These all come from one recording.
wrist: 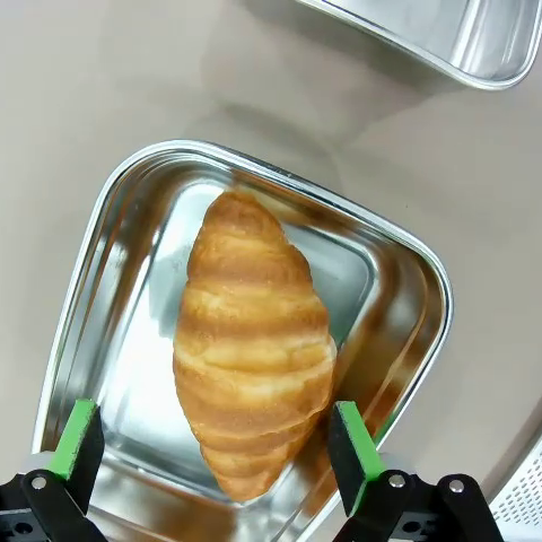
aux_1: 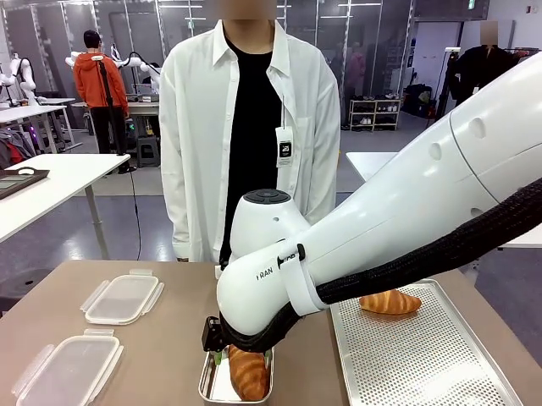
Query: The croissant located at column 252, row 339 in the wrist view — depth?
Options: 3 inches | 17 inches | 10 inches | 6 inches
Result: 6 inches
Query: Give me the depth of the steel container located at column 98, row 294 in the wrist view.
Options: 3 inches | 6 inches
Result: 6 inches
